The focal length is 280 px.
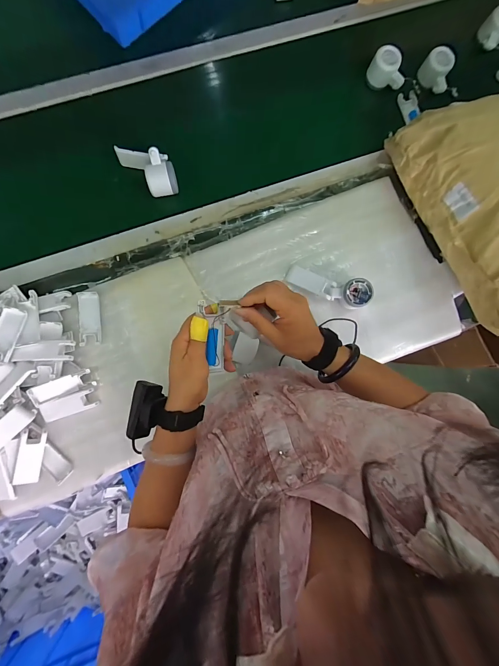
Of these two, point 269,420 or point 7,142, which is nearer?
point 269,420

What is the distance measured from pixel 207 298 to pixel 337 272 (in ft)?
0.929

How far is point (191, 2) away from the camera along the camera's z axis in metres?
0.618

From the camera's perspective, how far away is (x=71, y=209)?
696 mm

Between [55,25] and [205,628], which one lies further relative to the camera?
[55,25]

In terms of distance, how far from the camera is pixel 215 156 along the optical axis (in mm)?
729

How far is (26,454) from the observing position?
1.712 ft

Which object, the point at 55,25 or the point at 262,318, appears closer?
the point at 262,318

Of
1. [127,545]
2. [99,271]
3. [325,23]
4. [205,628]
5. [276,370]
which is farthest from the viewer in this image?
[325,23]

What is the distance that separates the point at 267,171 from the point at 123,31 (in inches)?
15.76

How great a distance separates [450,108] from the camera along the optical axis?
0.508 m

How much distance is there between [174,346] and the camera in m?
0.362

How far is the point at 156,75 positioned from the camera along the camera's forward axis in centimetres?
64.0

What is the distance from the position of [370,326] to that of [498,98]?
0.425 meters

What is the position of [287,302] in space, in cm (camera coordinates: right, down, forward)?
(4.5, -3.6, 33.5)

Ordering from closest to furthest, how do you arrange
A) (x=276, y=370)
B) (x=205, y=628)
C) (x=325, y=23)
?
(x=205, y=628)
(x=276, y=370)
(x=325, y=23)

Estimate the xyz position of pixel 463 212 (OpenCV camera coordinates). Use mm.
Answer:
(382, -215, 508)

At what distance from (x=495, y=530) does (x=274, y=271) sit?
0.500 m

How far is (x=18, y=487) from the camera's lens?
52.3 centimetres

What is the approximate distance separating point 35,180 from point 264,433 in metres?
0.746

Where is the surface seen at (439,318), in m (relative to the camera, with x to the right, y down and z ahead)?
(0.428, -0.033, 0.640)

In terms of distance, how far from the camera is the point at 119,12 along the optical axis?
1.924 ft

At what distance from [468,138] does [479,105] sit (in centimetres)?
6.0
